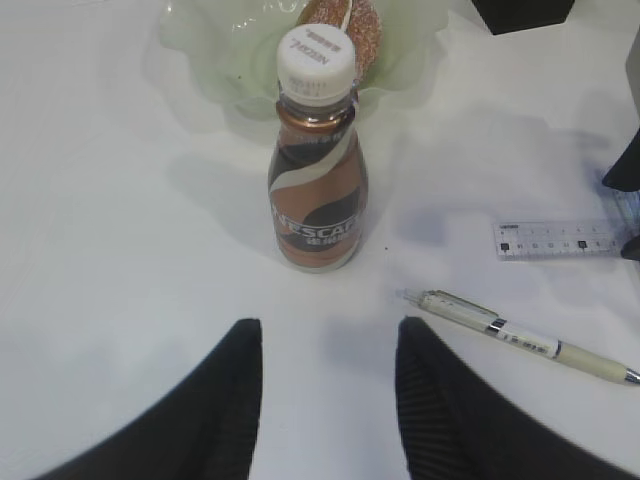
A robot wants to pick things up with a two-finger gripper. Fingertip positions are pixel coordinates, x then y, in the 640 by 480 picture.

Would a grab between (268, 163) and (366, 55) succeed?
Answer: Yes

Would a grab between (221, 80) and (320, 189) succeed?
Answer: No

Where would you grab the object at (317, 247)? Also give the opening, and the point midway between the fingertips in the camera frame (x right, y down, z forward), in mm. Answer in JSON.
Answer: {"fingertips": [[250, 119], [384, 117]], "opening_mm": 59, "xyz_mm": [-2, -47, 218]}

